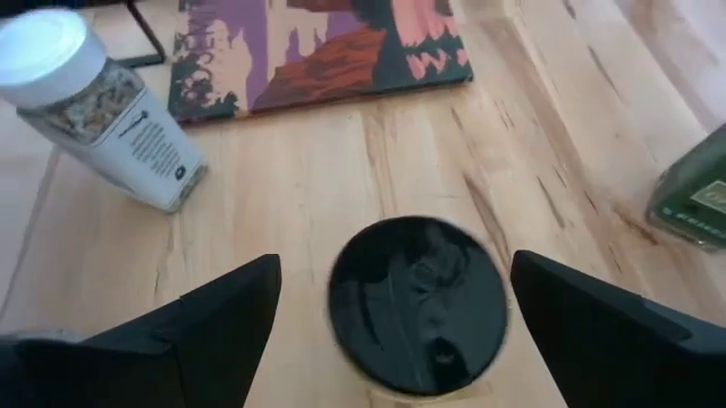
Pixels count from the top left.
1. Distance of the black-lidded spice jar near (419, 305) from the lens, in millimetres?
From where the picture was taken, the black-lidded spice jar near (419, 305) is about 88 mm away.
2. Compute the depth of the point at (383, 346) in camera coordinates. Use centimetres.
Looking through the camera, the point at (383, 346) is about 8.5 cm away.
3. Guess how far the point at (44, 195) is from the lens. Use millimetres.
The camera sees the point at (44, 195) at a depth of 238 mm.
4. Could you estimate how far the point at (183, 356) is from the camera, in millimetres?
The point at (183, 356) has a depth from the camera of 61 mm.
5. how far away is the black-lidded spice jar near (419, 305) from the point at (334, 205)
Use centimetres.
The 3D distance between the point at (334, 205) and the black-lidded spice jar near (419, 305) comes to 14.4 cm.
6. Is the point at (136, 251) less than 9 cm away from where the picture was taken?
no
